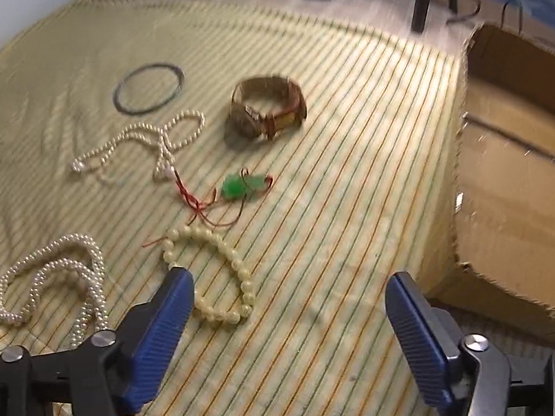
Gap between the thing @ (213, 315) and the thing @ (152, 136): 4 cm
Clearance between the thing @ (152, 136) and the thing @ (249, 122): 2 cm
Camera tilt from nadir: 29 degrees
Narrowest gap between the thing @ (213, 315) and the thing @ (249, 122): 8 cm
